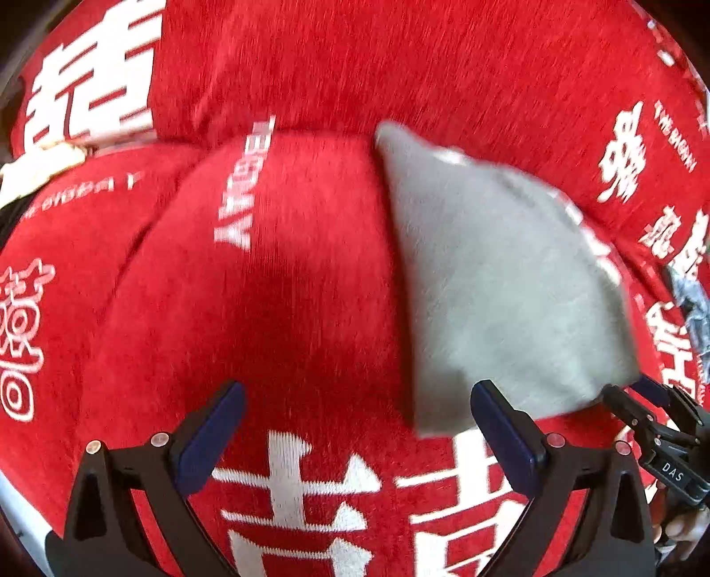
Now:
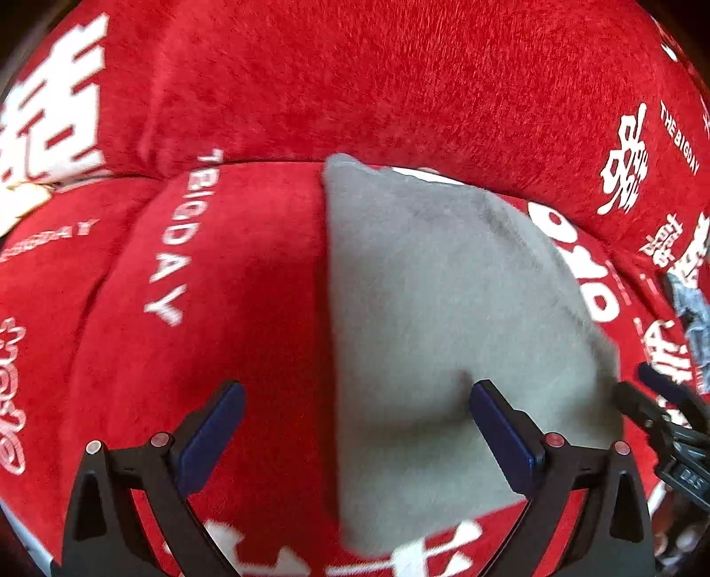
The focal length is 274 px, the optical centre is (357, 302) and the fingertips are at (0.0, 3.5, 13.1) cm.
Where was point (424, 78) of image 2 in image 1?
[457, 73]
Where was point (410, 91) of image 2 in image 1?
[445, 83]
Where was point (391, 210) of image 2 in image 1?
[442, 182]
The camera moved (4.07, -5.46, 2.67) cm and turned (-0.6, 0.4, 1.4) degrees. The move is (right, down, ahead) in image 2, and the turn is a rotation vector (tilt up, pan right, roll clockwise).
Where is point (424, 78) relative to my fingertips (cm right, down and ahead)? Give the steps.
Match in image 1: (457, 73)
Lens distortion: too large to triangulate
Depth by eye ≈ 17.4 cm
Right of the camera ≈ 5.9 cm
Down from the camera ≈ -19.4 cm
Offset = (right, down, depth) - fingertips = (5.9, -19.4, 17.4) - (0.0, 3.5, 13.1) = (5.9, -22.9, 4.3) cm
Between the fingers? no
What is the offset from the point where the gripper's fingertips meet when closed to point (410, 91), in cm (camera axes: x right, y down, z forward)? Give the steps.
Match in image 1: (445, 83)
Lens distortion: too large to triangulate
Depth by eye ≈ 18.6 cm
Right of the camera ≈ 4.7 cm
Down from the camera ≈ -18.6 cm
Offset = (right, down, depth) - fingertips = (4.7, -18.6, 18.6) - (0.0, 3.5, 13.1) = (4.7, -22.1, 5.5) cm
Between the fingers? no
